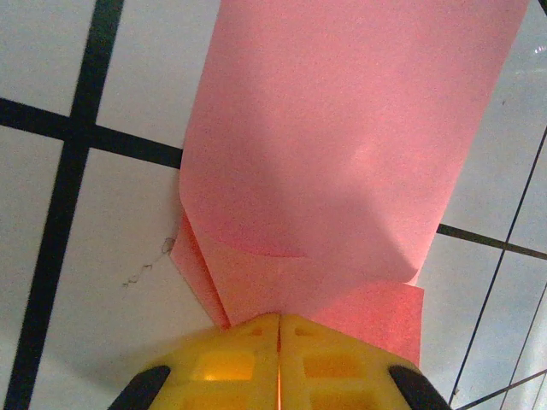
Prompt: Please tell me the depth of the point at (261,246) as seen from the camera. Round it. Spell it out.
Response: Eight centimetres

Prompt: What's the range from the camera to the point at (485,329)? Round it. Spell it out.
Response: Nineteen centimetres

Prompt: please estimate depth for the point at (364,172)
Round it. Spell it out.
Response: Ten centimetres

